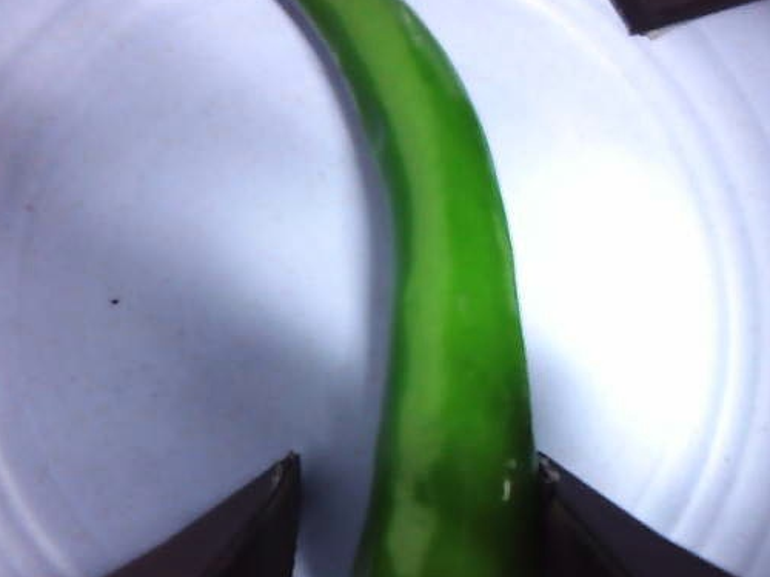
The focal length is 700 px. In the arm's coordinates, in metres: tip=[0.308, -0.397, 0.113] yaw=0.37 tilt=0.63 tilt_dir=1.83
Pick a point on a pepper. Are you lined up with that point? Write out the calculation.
Pepper: at (451, 397)
Going straight down, the gripper lands at: (414, 477)
Error right in the picture ≈ 0.004 m
Error up in the picture ≈ 0.011 m
Picture right, in the arm's axes = (cos(yaw), sin(yaw)) = (cos(0.37), sin(0.37)) = (0.932, 0.362)
Picture up, in the arm's axes = (-sin(yaw), cos(yaw)) = (-0.362, 0.932)
Move = error right · picture right + error up · picture up = 0.004 · (0.932, 0.362) + 0.011 · (-0.362, 0.932) = (0.000, 0.012) m
New position = tip + move = (0.308, -0.397) + (0.000, 0.012) = (0.308, -0.385) m
Length of the move = √(0.000² + 0.012²) = 0.012 m
Lined up (within 0.02 m)? 0.012 < 0.02, so yes
